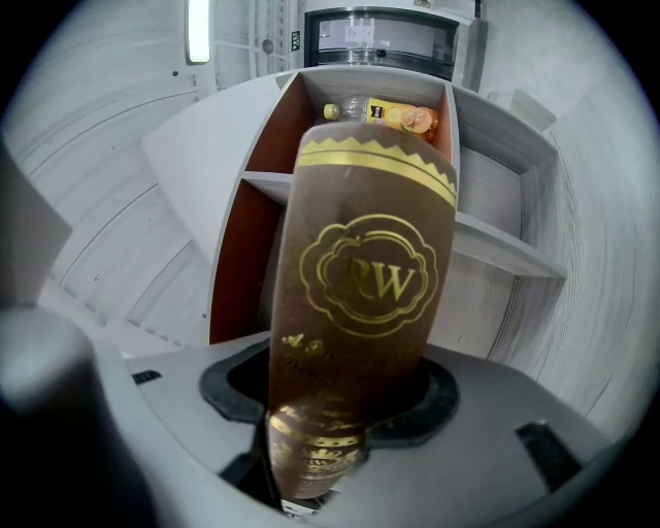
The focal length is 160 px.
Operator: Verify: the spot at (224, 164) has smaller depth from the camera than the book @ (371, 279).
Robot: No.
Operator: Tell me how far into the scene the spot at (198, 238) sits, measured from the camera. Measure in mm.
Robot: 1260
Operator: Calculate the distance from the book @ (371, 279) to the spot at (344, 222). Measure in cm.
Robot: 2.0
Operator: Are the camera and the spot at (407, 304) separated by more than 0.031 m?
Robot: Yes.
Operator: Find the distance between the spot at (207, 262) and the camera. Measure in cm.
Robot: 166.7
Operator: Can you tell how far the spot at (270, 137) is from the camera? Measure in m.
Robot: 0.214
